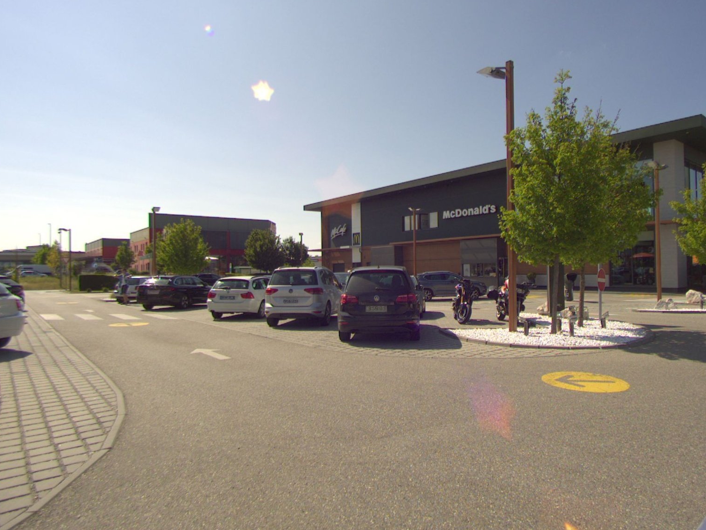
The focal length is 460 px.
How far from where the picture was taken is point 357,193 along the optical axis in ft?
155

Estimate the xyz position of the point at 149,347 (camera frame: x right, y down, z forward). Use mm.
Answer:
(-3939, 1552, 9186)

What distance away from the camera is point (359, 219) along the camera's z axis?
49976 mm

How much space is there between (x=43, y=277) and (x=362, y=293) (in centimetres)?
8484

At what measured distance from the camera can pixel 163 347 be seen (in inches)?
367

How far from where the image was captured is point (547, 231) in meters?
9.05

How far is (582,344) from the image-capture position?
8.25m

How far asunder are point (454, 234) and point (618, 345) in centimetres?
3174

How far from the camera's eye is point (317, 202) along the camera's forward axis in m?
53.7

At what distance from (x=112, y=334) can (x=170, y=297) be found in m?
8.74

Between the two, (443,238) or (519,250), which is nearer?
(519,250)

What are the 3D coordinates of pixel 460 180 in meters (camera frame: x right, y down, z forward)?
(9.18, -6.88, 38.56)

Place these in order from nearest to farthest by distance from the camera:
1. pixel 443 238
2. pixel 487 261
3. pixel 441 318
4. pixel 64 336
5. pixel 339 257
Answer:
pixel 64 336 → pixel 441 318 → pixel 487 261 → pixel 443 238 → pixel 339 257

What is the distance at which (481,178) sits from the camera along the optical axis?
3695cm

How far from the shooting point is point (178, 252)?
31.8 meters

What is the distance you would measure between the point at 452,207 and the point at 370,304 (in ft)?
104

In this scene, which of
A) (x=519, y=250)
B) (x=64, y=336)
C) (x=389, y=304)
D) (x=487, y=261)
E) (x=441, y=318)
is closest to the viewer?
(x=389, y=304)

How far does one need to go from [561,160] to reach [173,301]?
16.5 m

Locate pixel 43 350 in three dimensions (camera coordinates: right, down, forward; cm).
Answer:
(-601, 160, 928)

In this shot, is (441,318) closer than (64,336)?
No

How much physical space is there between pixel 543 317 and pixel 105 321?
1339 centimetres

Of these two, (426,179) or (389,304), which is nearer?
(389,304)

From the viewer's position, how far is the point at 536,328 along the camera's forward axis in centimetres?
1024
